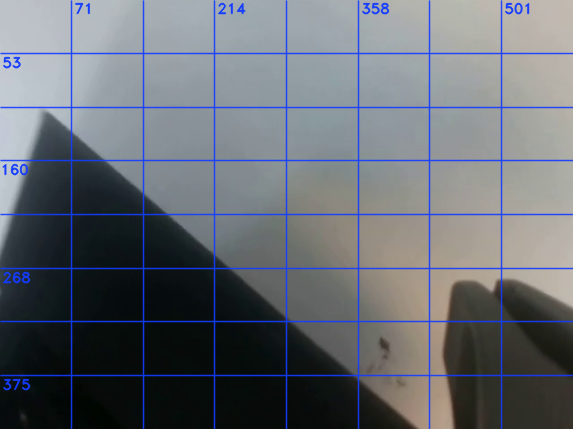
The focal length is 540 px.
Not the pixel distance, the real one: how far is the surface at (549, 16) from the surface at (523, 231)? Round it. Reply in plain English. Somewhere around 7 cm.
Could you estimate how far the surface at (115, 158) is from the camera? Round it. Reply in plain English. The surface at (115, 158) sits about 25 cm away.
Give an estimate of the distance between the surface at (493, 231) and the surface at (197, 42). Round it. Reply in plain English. roughly 14 cm
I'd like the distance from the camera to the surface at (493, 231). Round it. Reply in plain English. Around 19 cm.
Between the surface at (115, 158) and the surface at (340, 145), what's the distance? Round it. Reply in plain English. They're about 10 cm apart.
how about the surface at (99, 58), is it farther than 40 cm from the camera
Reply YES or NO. NO
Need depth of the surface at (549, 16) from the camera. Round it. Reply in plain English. Approximately 19 cm.
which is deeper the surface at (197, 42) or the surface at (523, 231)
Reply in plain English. That would be the surface at (197, 42).
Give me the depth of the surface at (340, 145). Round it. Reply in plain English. The surface at (340, 145) sits about 21 cm away.
